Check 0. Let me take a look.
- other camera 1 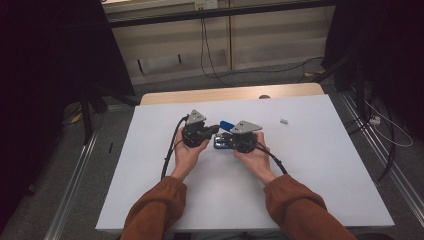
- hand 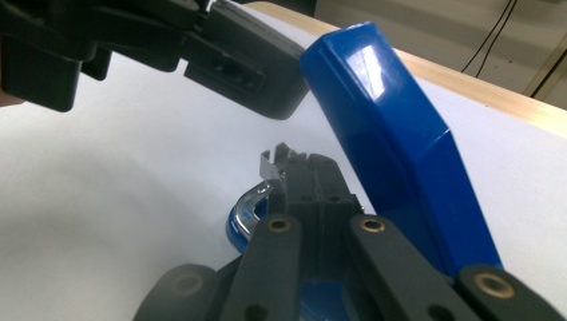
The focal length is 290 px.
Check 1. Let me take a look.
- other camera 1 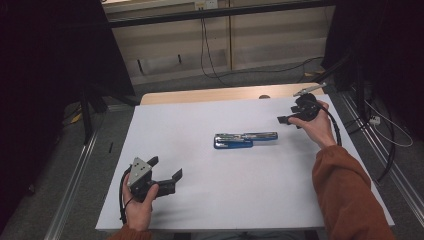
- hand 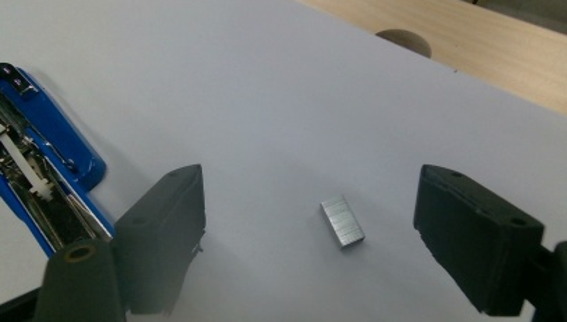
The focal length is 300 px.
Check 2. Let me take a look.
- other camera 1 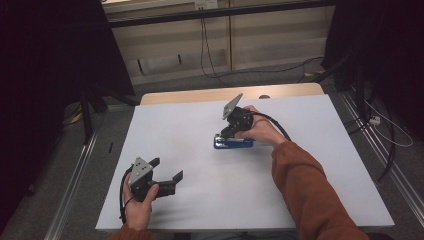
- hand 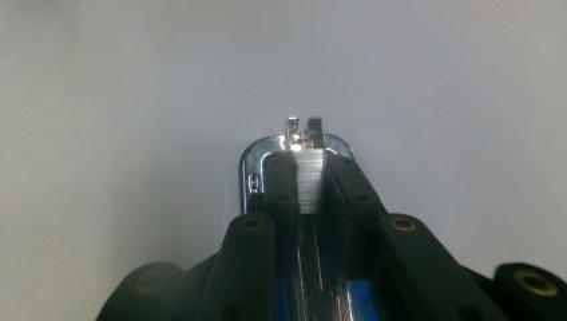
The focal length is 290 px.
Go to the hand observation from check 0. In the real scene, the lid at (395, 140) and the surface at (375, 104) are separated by 1.2 cm, point to point.
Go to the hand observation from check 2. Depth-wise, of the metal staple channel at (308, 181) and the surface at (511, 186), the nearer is the metal staple channel at (308, 181).
